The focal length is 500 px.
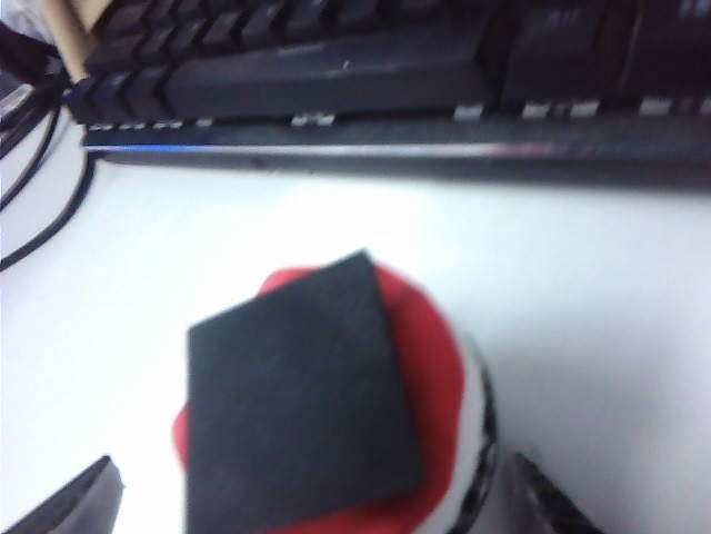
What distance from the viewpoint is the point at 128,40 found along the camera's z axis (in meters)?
0.201

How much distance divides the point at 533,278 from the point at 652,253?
2.5cm

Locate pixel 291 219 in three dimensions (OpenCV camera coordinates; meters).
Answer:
(-0.023, -0.015, 0.162)

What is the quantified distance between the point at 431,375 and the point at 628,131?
6.9cm

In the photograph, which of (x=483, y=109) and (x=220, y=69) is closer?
(x=483, y=109)

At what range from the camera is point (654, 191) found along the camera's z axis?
11.5 centimetres

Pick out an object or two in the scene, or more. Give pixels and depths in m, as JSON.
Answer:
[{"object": "white doll", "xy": [442, 384], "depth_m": 0.072}, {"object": "keyboard", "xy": [367, 78], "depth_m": 0.128}]

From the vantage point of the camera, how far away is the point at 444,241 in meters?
0.133

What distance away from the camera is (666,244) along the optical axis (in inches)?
4.29

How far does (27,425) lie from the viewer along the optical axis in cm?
17.2

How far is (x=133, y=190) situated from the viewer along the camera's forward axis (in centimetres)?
20.9

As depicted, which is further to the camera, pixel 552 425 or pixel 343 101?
pixel 343 101

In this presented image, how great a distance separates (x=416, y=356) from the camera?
7.4cm

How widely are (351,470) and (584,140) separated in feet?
0.274

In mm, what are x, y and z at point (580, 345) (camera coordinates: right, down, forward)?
(46, 17, 108)

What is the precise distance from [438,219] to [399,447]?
0.274 ft

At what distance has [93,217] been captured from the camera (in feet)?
0.699

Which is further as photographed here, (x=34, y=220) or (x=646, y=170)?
(x=34, y=220)
